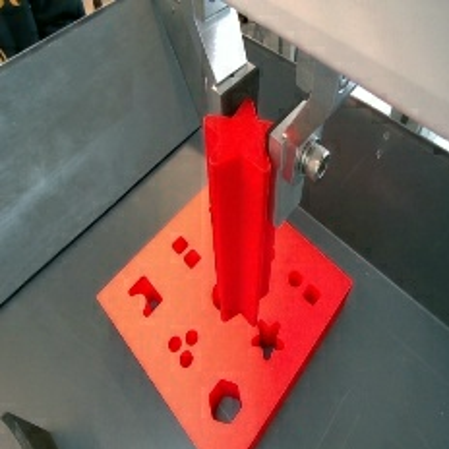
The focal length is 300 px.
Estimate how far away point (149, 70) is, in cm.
51.4
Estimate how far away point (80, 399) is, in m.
0.369
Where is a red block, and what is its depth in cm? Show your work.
Pixel: (163, 304)
Edges: (148, 244), (290, 386)
Size in the image = sqrt((290 - 148)^2 + (386 - 244)^2) = 201 px
Physical size: about 22.8 cm
Depth = focal length * physical size / size in the image = 300 * 22.8 / 201 = 34.0 cm
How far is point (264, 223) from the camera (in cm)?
13.7
